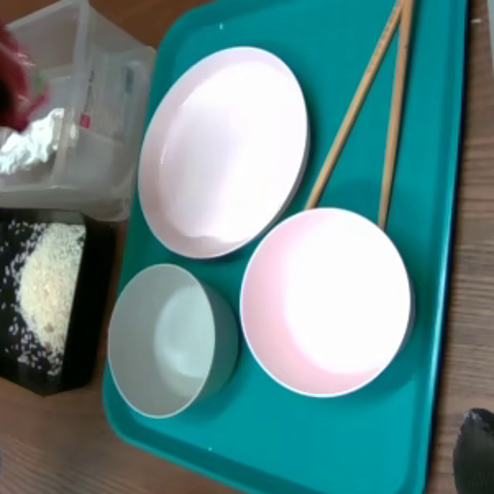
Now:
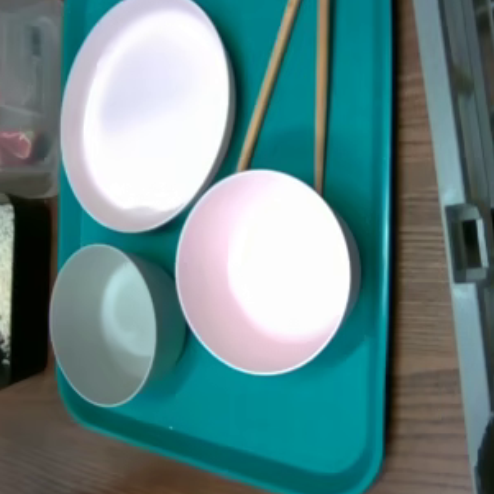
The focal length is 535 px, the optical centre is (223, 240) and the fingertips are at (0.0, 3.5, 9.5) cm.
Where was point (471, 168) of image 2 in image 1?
out of view
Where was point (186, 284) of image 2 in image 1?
[249, 308]
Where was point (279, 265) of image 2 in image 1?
[338, 298]
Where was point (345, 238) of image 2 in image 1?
[406, 275]
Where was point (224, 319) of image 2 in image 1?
[280, 343]
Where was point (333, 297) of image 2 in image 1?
[390, 329]
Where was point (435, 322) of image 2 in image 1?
[483, 366]
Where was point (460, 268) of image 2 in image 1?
out of view
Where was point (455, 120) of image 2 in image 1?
out of view
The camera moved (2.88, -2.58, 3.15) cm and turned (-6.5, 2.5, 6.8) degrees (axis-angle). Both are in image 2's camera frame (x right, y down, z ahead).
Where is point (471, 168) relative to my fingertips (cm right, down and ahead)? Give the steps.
Same point in image 1: out of view, so can't triangulate
Depth by eye ≈ 21.0 cm
Right of the camera = (x - centre x) * depth / focal length = (471 - 223) * 21.0 / 535 = 9.7 cm
Down from the camera = (y - centre y) * depth / focal length = (168 - 240) * 21.0 / 535 = -2.8 cm
Offset = (right, down, depth) - fingertips = (9.7, -2.8, 21.0) - (0.0, 3.5, 9.5) = (9.7, -6.3, 11.5) cm
Would the fingertips close on that exact spot? no
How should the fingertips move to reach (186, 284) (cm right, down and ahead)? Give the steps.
Same point in image 1: (249, 308)
Lens distortion: small
Corrected for the turn = (249, 308) rotated by (6.5, -2.5, -6.8) degrees = (230, 245)
Disparity in x = 230 - 186 = 44 px
Pixels from centre = 230 - 223 = 7 px
Depth = (focal length * move right - pixels from centre * move ahead) / disparity = (535 * 2.88 - 7 * 3.15) / 44 = (1540.8 - 22.05) / 44 = 1518.75 / 44 = 34.5 cm
Right of the camera = (x - centre x) * depth / focal length = (186 - 223) * 34.5 / 535 = -2.4 cm
Down from the camera = (y - centre y) * depth / focal length = (284 - 240) * 34.5 / 535 = 2.8 cm
Offset = (right, down, depth) - fingertips = (-2.4, 2.8, 34.5) - (0.0, 3.5, 9.5) = (-2.4, -0.7, 25.0) cm
Would the fingertips close on that exact spot? no
